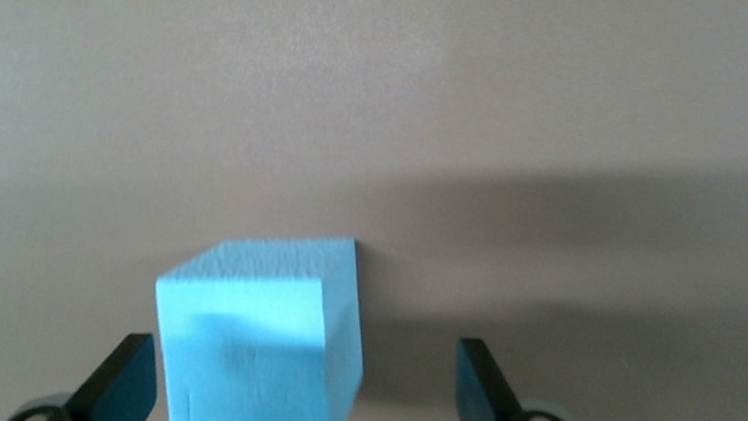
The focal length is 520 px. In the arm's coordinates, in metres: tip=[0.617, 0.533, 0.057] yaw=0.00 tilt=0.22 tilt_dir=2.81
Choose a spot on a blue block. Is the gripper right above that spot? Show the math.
Blue block: at (256, 315)
Going straight down, the gripper lands at: (310, 348)
Error right in the picture ≈ -0.015 m
Error up in the picture ≈ 0.012 m
Picture right, in the arm's axes = (cos(yaw), sin(yaw)) = (cos(0.00), sin(0.00)) = (1.000, 0.000)
Picture up, in the arm's axes = (-sin(yaw), cos(yaw)) = (0.000, 1.000)
Move = error right × picture right + error up × picture up = -0.015 × (1.000, 0.000) + 0.012 × (0.000, 1.000) = (-0.015, 0.012) m
New position = tip + move = (0.617, 0.533) + (-0.015, 0.012) = (0.602, 0.545) m
Length of the move = √((-0.015)² + 0.012²) = 0.019 m
Lined up (within 0.02 m)? 0.019 < 0.02, so yes
